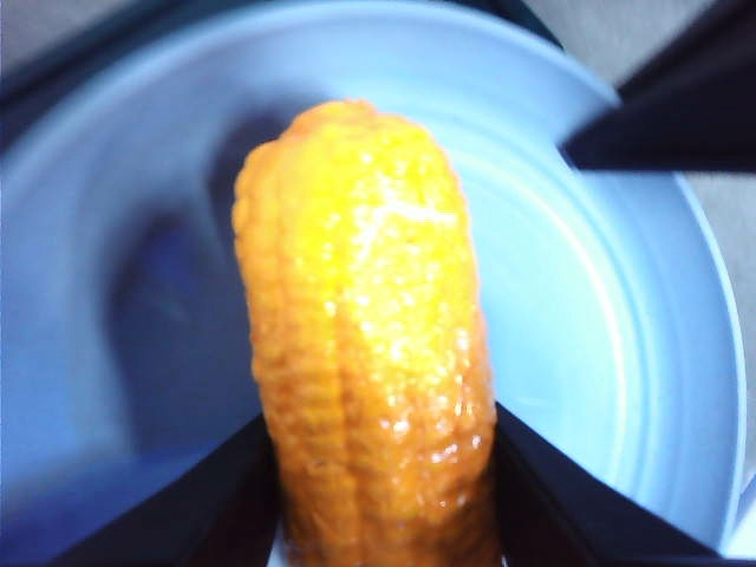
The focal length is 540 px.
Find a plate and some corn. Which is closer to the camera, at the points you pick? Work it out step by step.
Plate: at (591, 331), depth ≈ 18.9 cm
Corn: at (366, 353), depth ≈ 9.4 cm
Compare the depths: 9.4 < 18.9
Answer: corn
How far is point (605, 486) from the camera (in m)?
0.083
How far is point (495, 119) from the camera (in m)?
0.176
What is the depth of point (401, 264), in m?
0.096
